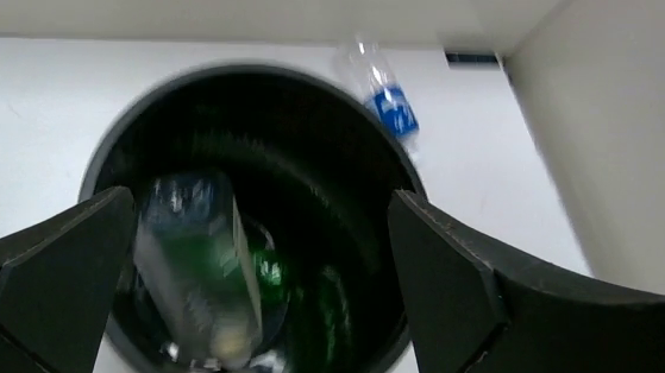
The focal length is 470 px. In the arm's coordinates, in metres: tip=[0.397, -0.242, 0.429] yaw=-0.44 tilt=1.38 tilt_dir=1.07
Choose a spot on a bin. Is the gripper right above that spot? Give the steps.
Bin: at (261, 74)
Where the gripper would land: (160, 334)
Offset right in the picture ≈ 0.039 m
Offset up in the picture ≈ 0.172 m
Picture right, in the arm's axes = (cos(yaw), sin(yaw)) = (cos(-0.44), sin(-0.44)) = (0.905, -0.426)
Picture up, in the arm's axes = (-sin(yaw), cos(yaw)) = (0.426, 0.905)
Move = offset right × picture right + offset up × picture up = 0.039 × (0.905, -0.426) + 0.172 × (0.426, 0.905) = (0.109, 0.139) m
New position = tip + move = (0.397, -0.242) + (0.109, 0.139) = (0.506, -0.103) m
Distance to move = √(0.109² + 0.139²) = 0.177 m
Lined up (within 0.02 m)? 0.177 ≥ 0.02, so no
